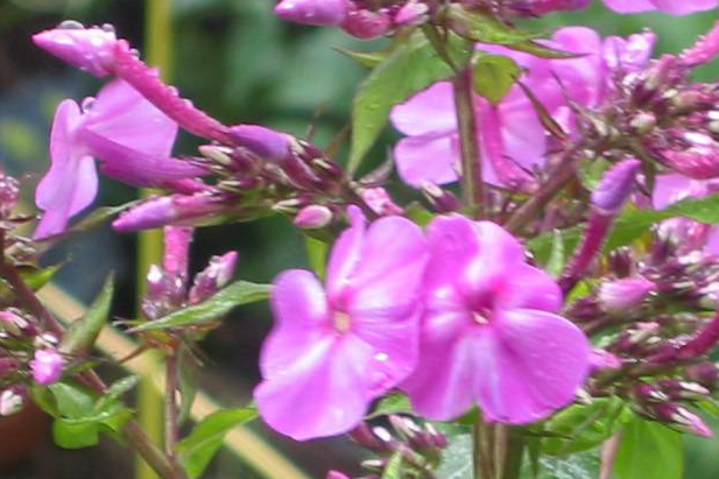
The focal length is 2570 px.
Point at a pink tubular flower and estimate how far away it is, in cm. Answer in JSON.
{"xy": [344, 330], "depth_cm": 29.5}
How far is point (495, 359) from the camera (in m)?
0.289
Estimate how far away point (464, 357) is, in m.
0.290
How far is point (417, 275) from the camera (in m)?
0.293
